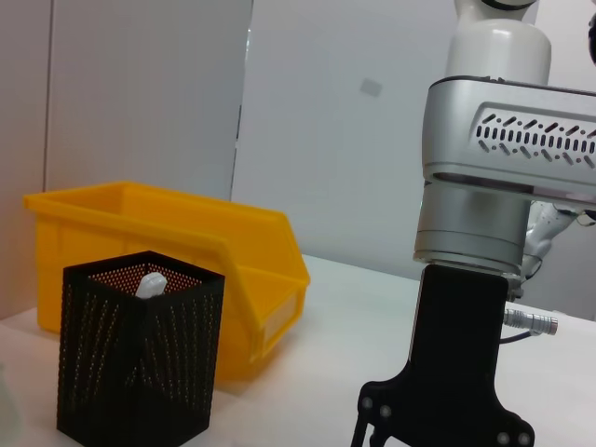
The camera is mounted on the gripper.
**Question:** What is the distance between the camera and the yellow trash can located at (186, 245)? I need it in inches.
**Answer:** 16.9 inches.

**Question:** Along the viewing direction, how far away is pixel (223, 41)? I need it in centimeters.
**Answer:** 79.0 centimeters.

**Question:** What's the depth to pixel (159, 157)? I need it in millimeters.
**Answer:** 698 millimeters.

